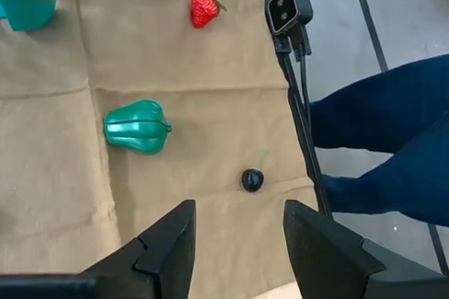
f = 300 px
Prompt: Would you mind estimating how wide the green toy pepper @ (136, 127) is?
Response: 5.5 cm

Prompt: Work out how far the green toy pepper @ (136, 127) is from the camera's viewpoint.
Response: 26.1 cm

